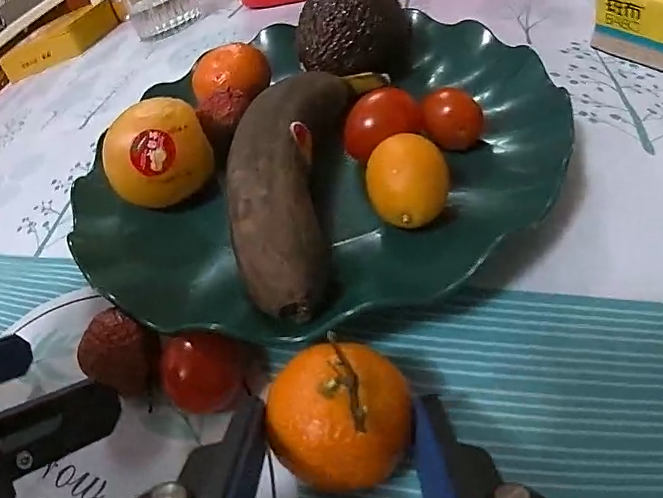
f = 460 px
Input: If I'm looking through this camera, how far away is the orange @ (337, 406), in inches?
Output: Approximately 4.2 inches
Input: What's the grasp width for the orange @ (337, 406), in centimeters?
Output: Approximately 3.7 centimeters
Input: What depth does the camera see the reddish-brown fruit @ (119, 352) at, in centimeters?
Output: Approximately 14.0 centimeters
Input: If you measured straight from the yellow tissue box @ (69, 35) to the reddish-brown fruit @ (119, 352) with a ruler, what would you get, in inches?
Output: Approximately 21.8 inches
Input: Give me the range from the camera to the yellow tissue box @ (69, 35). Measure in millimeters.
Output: Approximately 464 millimeters
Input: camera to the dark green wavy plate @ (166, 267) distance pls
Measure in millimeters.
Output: Approximately 179 millimeters
